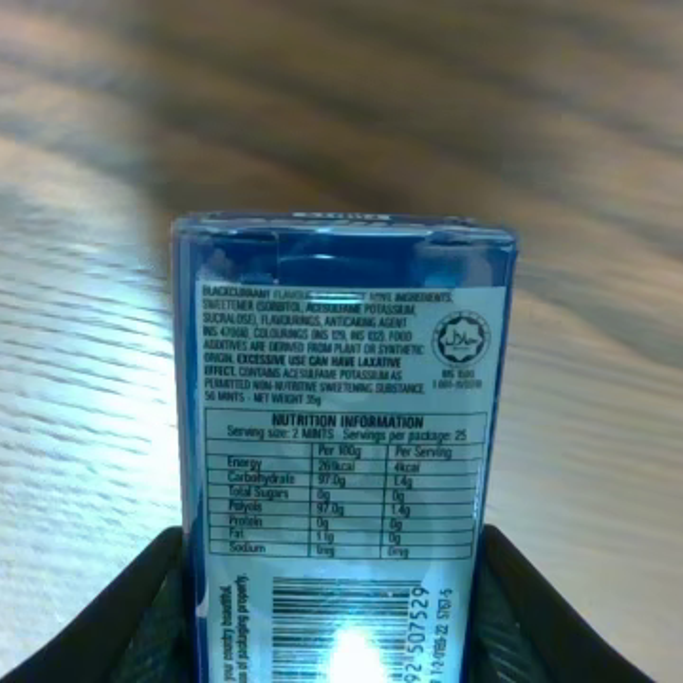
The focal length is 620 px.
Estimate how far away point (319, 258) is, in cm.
6.7
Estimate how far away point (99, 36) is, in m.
0.10
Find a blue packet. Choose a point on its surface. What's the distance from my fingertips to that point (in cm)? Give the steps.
Where the fingertips would meet: pixel (317, 560), depth ~ 9.5 cm
Blue packet: pixel (342, 306), depth ~ 6.8 cm
Forward = object depth - fingertip depth = 6.8 - 9.5 = -2.7 cm
Right of the fingertips ~ 0.3 cm
Down from the fingertips ~ -3.8 cm
Straight-line distance = sqrt(forward**2 + right**2 + down**2) = sqrt((-2.7)**2 + 0.3**2 + (-3.8)**2) = 4.7 cm
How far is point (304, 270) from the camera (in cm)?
6.7
